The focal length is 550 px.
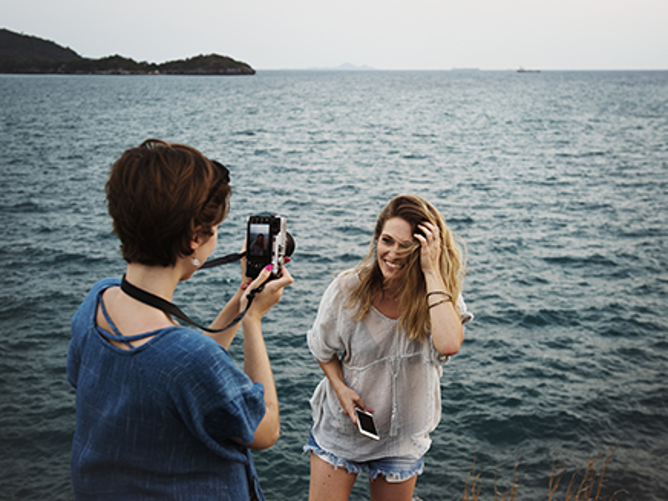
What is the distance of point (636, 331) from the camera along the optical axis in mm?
12425

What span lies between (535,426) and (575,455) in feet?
2.63

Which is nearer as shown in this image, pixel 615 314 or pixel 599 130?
pixel 615 314

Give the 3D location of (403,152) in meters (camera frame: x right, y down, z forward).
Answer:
(4.91, -6.88, 38.31)

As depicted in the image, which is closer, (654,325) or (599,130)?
(654,325)

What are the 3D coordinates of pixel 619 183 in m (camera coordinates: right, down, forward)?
(14.09, -3.33, 26.66)

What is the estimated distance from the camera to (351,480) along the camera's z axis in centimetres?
311

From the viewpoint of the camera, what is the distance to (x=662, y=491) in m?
7.92

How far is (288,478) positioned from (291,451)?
0.61 meters

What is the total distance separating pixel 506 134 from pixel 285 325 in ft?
132

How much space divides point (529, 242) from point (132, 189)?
18334mm

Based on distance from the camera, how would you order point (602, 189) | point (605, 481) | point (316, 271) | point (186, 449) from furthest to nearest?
point (602, 189) → point (316, 271) → point (605, 481) → point (186, 449)

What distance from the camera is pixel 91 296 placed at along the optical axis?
5.62ft

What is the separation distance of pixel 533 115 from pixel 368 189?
145 feet

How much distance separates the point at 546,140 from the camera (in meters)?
42.7

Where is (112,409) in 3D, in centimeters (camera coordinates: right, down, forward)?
(-58, 42, 146)

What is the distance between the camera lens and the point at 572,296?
1432 cm

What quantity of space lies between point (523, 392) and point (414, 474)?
805 centimetres

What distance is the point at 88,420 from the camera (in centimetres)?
152

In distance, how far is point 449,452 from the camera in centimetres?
883

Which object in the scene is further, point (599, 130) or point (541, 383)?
point (599, 130)

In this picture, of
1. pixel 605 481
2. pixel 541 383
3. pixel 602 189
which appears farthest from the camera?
pixel 602 189

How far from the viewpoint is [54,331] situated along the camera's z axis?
40.7ft
